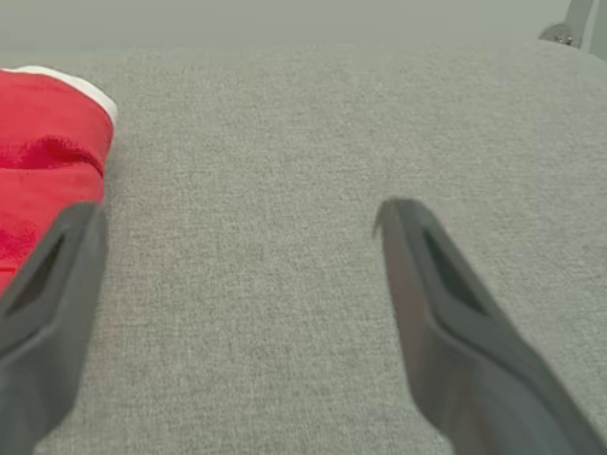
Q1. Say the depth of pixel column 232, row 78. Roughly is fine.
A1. ~16 inches.

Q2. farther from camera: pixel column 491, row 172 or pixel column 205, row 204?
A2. Pixel column 491, row 172.

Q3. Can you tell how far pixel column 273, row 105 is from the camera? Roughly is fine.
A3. ~15 inches.

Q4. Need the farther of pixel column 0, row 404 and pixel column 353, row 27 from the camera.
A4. Pixel column 353, row 27.

